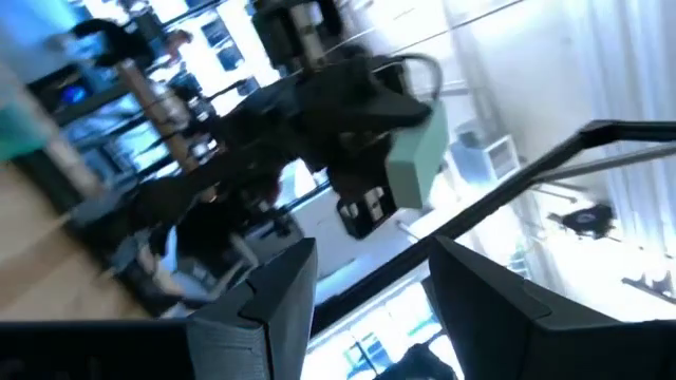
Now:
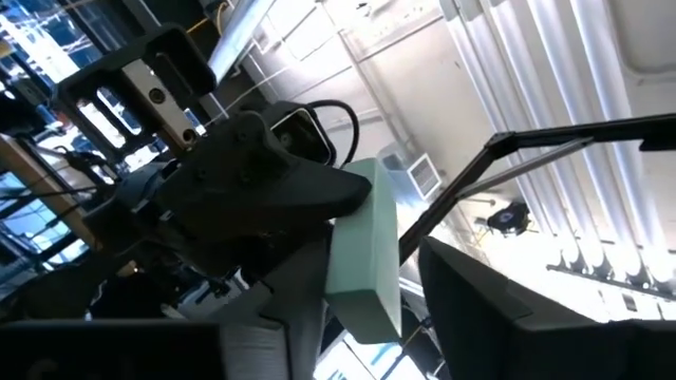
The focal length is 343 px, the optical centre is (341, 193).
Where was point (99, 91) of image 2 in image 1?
moved
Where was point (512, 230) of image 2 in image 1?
[590, 234]
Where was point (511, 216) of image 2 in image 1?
[592, 219]
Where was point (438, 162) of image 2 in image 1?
[521, 146]
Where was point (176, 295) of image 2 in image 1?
[245, 228]
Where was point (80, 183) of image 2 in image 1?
[181, 112]
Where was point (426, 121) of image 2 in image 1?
[516, 101]
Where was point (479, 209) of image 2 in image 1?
[555, 204]
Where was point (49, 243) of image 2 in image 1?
[148, 163]
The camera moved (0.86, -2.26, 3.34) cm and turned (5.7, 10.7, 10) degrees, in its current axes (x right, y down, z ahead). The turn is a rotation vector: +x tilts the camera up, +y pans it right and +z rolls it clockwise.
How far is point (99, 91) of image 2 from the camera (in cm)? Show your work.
Match in image 1: it moved, so can't triangulate
Depth by eye: about 14.4 cm
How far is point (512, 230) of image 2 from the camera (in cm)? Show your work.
Match in image 1: (590, 234)
Lens distortion: small
Without the rotation = (590, 234) rotated by (-5.7, -10.7, -10) degrees = (511, 228)
Shift in y = 228 - 230 = -2 px, too small to triangulate
Depth by eye: about 304.3 cm
